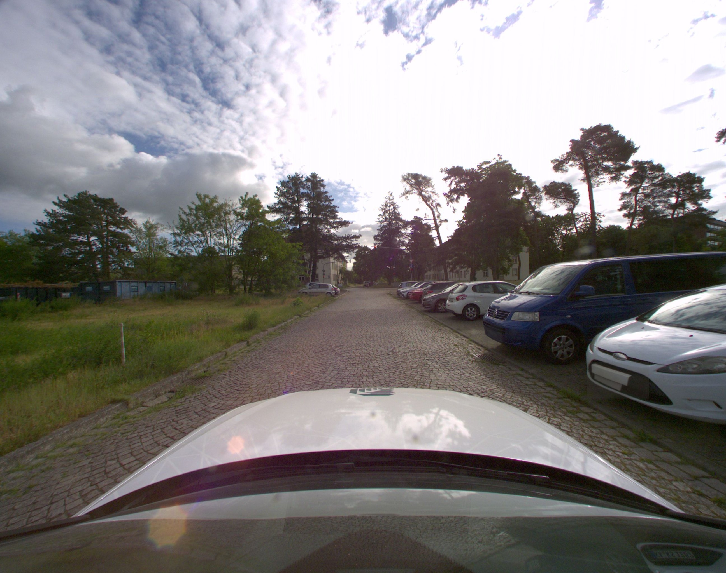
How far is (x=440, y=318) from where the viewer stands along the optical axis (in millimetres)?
11352

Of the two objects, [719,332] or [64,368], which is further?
[64,368]

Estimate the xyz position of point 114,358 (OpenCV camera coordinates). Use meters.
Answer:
(-4.60, 1.32, 4.93)

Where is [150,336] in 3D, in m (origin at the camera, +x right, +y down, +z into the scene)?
(-4.75, 1.11, 5.92)

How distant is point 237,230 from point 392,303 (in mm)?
20269

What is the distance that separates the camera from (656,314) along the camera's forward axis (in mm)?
4027

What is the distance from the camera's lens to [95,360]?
16.0 feet

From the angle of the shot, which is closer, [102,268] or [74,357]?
[74,357]

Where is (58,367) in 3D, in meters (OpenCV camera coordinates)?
(-4.99, 1.31, 4.38)

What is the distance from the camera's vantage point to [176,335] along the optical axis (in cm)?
717

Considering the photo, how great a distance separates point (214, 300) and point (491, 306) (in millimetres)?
22126

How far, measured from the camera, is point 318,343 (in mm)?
6840

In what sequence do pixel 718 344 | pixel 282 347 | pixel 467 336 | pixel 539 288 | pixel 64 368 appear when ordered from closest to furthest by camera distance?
pixel 718 344 → pixel 64 368 → pixel 539 288 → pixel 282 347 → pixel 467 336

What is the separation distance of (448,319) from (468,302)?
1040 millimetres

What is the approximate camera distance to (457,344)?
659cm

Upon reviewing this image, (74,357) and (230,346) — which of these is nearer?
(74,357)

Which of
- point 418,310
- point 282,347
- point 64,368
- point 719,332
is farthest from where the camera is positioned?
point 418,310

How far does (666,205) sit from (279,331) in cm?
6600

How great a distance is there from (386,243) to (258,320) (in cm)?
6601

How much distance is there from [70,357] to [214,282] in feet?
82.8

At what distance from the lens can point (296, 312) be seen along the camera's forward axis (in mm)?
13259

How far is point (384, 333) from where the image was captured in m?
7.82

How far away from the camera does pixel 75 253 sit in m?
44.6
